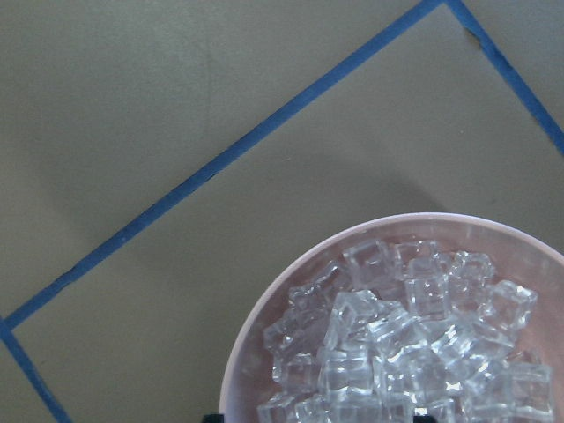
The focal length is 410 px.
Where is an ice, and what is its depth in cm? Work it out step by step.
Position in the image: (509, 303)
Endpoints: (497, 328), (516, 285)
Apparent size = sqrt((516 - 497)^2 + (328 - 285)^2) = 47 px
Actual size ≈ 2.7 cm
Distance from the camera = focal length * actual size / apparent size = 410 * 2.7 / 47 = 23.6 cm
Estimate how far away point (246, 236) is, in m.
0.295
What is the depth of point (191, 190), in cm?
29.7
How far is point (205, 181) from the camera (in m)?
0.297
